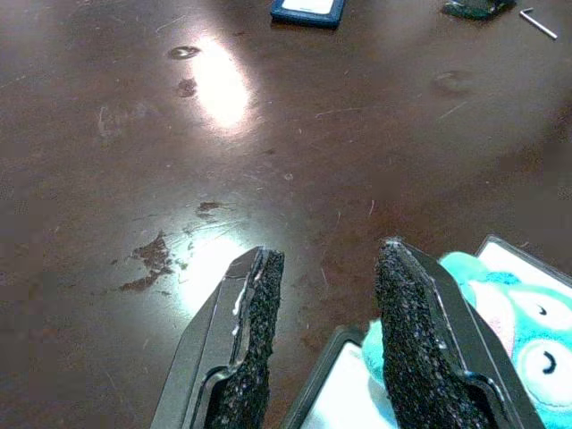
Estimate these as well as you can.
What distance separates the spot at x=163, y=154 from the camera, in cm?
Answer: 25.6 cm
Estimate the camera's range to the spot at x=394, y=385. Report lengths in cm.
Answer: 8.9 cm
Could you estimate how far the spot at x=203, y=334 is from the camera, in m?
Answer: 0.072 m
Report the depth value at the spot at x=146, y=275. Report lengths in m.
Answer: 0.202 m
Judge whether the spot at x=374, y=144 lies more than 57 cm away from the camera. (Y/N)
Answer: N
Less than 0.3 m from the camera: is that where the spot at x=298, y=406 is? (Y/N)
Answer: Y
